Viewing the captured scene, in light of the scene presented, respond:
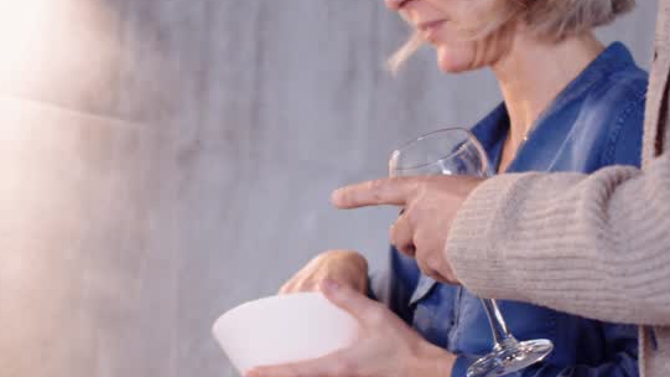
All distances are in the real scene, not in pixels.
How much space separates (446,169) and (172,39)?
107cm

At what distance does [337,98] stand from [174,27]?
1.42 feet

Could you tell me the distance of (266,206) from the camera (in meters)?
2.46

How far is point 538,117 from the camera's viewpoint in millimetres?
1529

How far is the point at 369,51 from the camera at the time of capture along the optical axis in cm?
273

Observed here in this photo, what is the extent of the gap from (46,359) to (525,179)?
3.94 ft

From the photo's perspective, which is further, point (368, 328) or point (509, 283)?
point (368, 328)

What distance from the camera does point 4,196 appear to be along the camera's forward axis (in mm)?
2035

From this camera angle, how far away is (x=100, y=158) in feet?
7.13

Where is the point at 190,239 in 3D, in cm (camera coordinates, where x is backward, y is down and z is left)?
(-231, 8, 22)

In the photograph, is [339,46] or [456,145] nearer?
[456,145]

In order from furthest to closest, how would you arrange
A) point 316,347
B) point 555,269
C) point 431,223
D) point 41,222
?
point 41,222 → point 316,347 → point 431,223 → point 555,269

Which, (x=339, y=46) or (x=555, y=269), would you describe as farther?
(x=339, y=46)

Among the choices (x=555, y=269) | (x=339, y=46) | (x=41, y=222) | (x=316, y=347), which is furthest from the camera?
(x=339, y=46)

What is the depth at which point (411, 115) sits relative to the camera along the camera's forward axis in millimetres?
2837

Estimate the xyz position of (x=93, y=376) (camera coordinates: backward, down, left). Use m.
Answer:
(-2.14, 0.26, 0.34)

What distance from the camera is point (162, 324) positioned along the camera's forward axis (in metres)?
2.25

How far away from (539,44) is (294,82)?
3.26 feet

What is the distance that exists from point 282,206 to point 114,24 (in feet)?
1.50

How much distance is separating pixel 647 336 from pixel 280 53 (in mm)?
1550

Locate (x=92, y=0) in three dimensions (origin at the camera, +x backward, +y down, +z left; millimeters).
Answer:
(-2173, -269, 348)

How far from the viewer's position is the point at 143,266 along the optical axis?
2.23 m

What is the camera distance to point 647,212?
2.98ft
